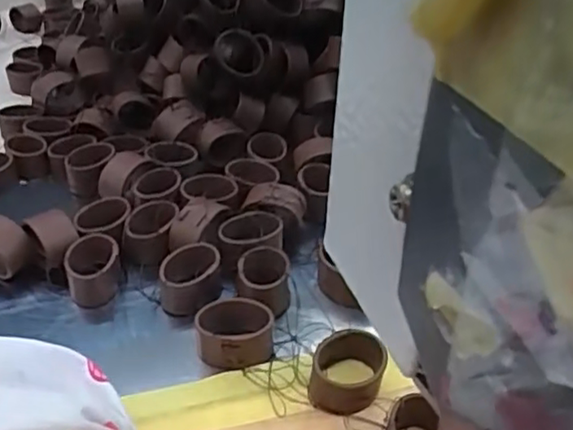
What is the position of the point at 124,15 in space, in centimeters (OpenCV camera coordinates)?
(-11.4, -14.1, 45.3)

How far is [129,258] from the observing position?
314 mm

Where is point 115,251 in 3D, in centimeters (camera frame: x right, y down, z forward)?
(-8.0, 1.7, 30.2)

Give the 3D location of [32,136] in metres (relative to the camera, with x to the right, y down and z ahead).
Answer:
(-0.161, -0.050, 0.406)

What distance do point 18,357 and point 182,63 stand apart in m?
0.255

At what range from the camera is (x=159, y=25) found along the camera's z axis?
1.421 ft

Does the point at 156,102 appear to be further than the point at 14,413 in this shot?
Yes

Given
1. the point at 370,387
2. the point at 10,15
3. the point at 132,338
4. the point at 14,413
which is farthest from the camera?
the point at 10,15

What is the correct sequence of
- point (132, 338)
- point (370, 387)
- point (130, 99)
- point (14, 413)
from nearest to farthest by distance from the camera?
point (14, 413), point (370, 387), point (132, 338), point (130, 99)

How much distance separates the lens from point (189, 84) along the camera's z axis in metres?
0.411

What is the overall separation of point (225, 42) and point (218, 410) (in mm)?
244

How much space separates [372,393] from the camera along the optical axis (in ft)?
0.822

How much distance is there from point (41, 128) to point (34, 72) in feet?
0.316

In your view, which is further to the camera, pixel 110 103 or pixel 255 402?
pixel 110 103

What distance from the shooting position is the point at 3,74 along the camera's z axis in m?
0.512

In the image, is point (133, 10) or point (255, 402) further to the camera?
point (133, 10)

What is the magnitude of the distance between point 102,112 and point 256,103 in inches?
4.00

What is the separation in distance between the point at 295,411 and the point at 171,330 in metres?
0.068

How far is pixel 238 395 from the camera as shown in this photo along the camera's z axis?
25.7cm

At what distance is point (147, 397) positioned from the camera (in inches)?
9.96

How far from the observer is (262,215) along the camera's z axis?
0.327m

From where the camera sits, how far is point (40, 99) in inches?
17.29

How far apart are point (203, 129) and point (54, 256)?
123 mm
